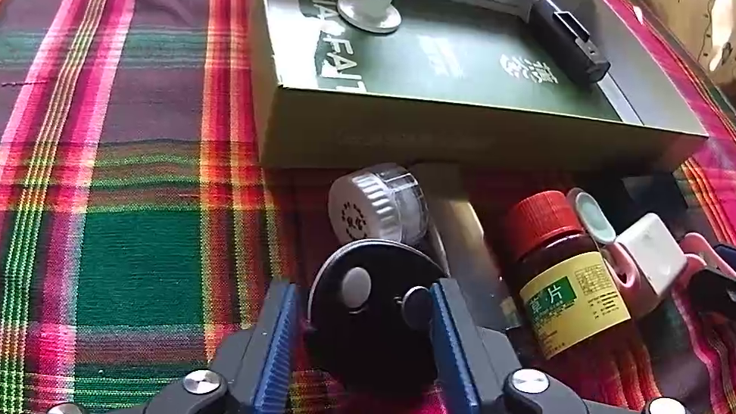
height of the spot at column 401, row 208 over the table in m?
about 0.025 m
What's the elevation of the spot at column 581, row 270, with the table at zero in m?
about 0.029 m
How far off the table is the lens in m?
about 0.125 m
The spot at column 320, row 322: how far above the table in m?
about 0.017 m
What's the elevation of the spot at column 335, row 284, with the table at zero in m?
about 0.022 m
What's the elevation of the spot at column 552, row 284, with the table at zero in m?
about 0.023 m
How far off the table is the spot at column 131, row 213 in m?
about 0.000 m
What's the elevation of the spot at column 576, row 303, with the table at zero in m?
about 0.027 m
